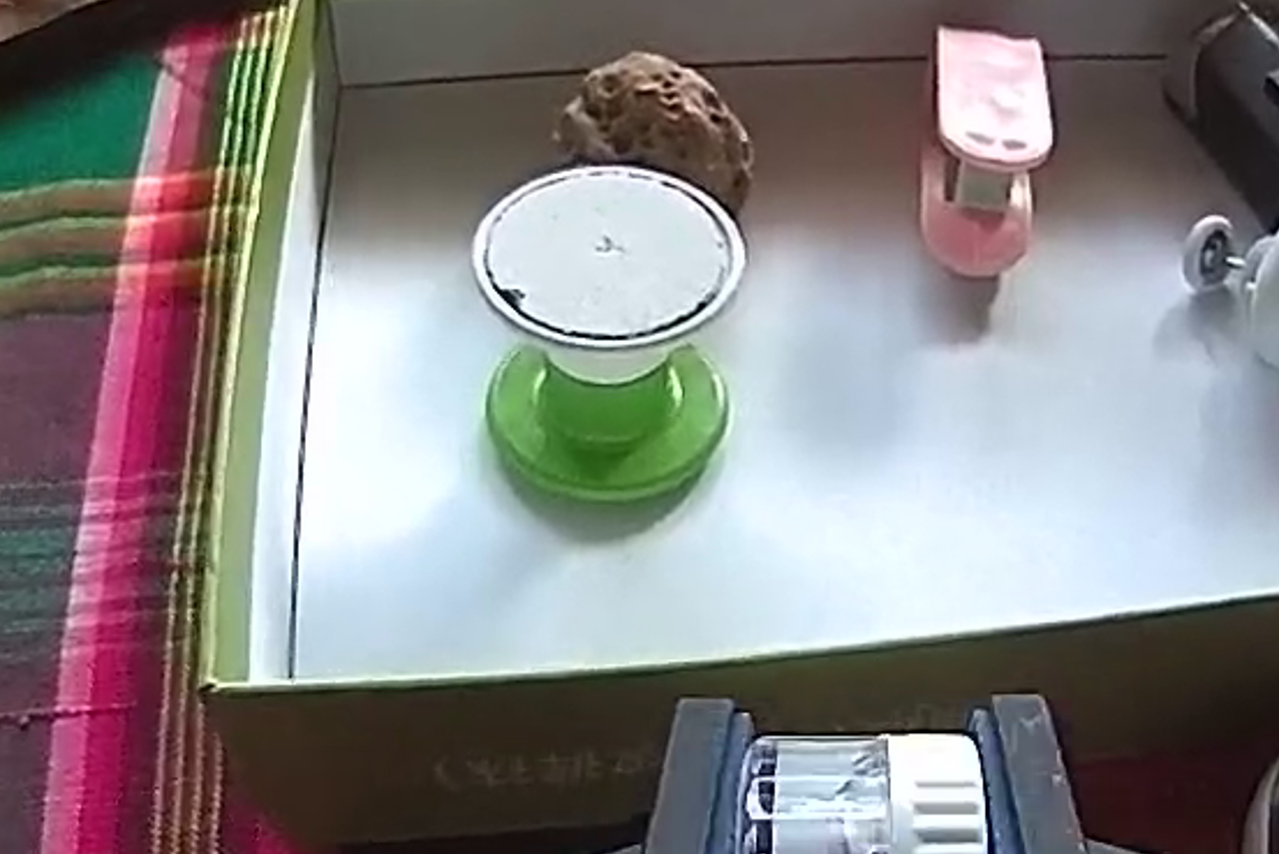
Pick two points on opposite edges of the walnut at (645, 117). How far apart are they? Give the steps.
Actual span ≈ 2.7 cm
Endpoints: (577, 95), (751, 153)
Apparent span = √((751 − 577)² + (153 − 95)²) = 183 px
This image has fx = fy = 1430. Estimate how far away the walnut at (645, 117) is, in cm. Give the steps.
Depth = focal length × actual span / apparent span = 1430 × 2.7 / 183 = 21.1 cm
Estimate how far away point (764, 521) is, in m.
0.188
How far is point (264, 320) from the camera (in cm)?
16.9
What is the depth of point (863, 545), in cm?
18.7
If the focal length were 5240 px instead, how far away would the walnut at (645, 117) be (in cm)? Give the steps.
Depth = focal length × actual span / apparent span = 5240 × 2.7 / 183 = 77.3 cm
